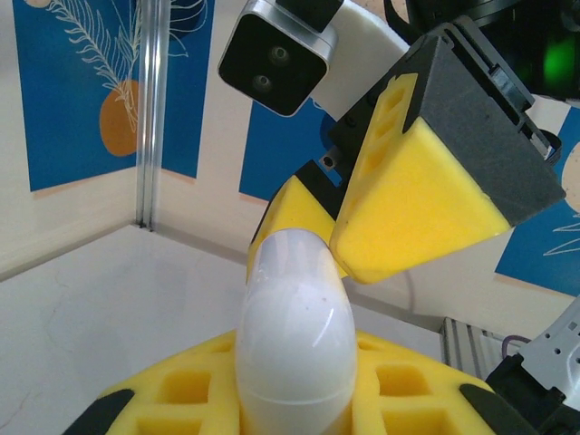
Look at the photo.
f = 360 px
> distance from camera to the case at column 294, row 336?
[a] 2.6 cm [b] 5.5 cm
b
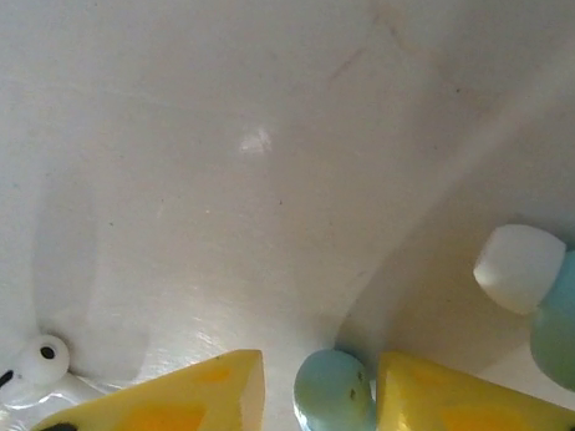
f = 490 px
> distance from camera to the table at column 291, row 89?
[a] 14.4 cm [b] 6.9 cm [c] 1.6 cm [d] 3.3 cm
b
